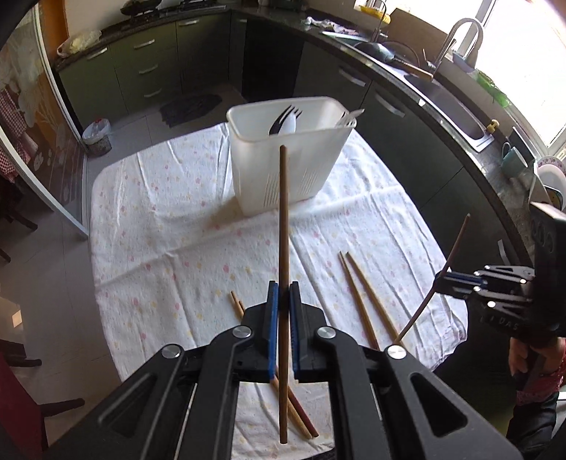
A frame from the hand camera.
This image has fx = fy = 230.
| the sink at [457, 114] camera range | 26 in |
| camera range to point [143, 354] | 9 in |
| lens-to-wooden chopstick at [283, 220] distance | 5 in |
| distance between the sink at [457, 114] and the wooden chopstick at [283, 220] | 42 in |
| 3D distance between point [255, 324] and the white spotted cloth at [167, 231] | 11 in |
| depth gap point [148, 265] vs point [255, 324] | 8 in |
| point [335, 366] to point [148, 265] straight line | 12 in |
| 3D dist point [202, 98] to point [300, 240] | 71 in |
